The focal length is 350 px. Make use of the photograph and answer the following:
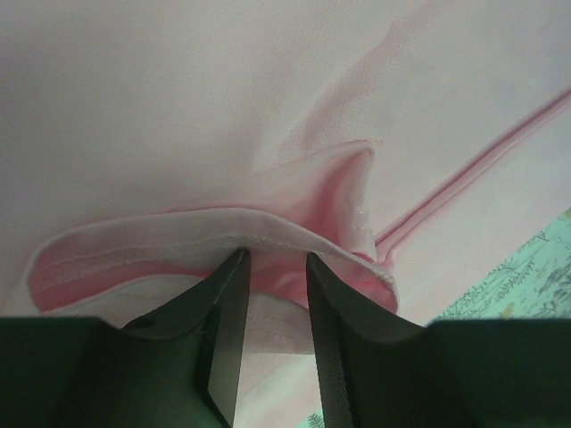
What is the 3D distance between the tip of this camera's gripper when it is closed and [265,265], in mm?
8

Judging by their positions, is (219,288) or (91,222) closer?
(219,288)

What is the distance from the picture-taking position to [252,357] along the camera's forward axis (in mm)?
177

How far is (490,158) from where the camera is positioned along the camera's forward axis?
205mm

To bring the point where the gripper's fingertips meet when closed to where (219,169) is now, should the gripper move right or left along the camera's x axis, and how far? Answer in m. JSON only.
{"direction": "left", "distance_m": 0.021}

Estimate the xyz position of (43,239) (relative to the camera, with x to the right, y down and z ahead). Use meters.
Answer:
(-0.078, 0.007, 0.115)

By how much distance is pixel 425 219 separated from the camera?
0.201 metres

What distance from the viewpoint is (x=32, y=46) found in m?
0.094

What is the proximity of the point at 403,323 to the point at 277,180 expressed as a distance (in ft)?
0.278

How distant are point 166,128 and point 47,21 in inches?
1.64

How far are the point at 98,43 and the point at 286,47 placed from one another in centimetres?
6.1

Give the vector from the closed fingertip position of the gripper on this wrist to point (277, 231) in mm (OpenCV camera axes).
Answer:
(1, -12, -4)

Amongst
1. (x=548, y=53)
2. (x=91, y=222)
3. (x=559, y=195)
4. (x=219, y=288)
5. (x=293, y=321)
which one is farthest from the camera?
(x=559, y=195)

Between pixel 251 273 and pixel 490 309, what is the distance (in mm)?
239

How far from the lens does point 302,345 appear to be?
0.175m

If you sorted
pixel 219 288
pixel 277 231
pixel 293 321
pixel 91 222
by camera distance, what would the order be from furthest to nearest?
pixel 293 321 → pixel 277 231 → pixel 91 222 → pixel 219 288

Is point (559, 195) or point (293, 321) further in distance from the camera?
point (559, 195)

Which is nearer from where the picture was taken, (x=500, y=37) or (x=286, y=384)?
(x=500, y=37)

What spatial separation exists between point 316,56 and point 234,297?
93 mm

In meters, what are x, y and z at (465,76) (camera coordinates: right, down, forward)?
(0.092, -0.069, 0.170)

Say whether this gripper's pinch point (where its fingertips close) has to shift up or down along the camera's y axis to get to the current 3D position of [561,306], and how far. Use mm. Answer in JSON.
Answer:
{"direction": "down", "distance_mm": 76}

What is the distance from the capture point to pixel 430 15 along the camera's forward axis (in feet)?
0.481

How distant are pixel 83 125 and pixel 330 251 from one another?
0.348 feet

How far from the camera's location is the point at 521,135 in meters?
0.211

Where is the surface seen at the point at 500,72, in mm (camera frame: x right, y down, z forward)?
(115, -75, 180)

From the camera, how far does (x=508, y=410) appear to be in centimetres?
2.9

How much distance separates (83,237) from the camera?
4.73 inches
